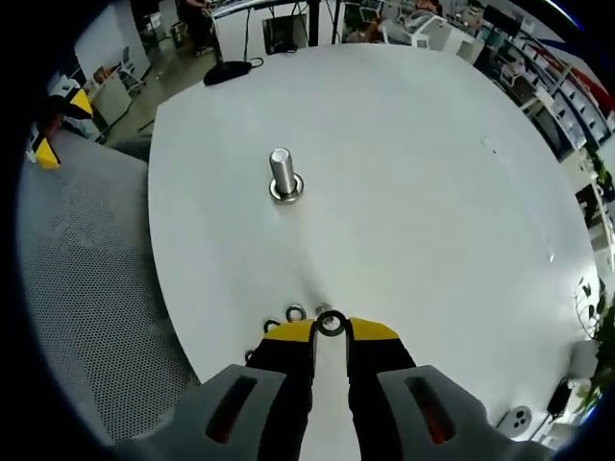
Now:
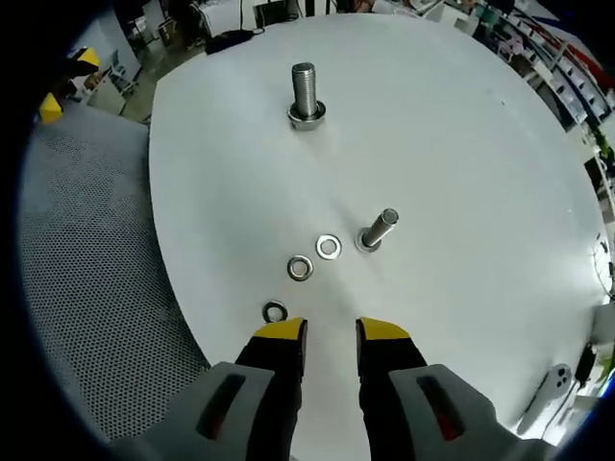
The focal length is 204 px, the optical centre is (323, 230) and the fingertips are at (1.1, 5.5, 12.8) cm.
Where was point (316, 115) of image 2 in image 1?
[295, 193]
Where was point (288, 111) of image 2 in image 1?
[270, 186]
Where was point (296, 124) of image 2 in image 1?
[276, 199]
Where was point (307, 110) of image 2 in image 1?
[286, 189]
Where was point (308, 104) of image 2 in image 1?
[287, 184]
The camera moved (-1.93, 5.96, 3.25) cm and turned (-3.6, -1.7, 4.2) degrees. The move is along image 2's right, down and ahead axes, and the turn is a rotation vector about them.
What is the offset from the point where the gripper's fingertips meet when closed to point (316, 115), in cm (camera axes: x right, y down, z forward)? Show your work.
In image 1: (295, 193)
Lens distortion: too large to triangulate
Depth by eye ≈ 17.1 cm
Right of the camera ≈ -0.7 cm
Down from the camera ≈ -10.8 cm
Offset = (right, down, depth) - fingertips = (-0.7, -10.8, 17.1) - (1.1, 5.5, 12.8) = (-1.8, -16.3, 4.3) cm
Would the fingertips close on that exact spot? no
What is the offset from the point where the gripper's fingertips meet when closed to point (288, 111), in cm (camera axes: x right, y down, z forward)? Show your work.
In image 1: (270, 186)
Lens distortion: too large to triangulate
Depth by eye ≈ 17.1 cm
Right of the camera ≈ -3.4 cm
Down from the camera ≈ -11.4 cm
Offset = (right, down, depth) - fingertips = (-3.4, -11.4, 17.1) - (1.1, 5.5, 12.8) = (-4.5, -16.9, 4.3) cm
Would the fingertips close on that exact spot? no
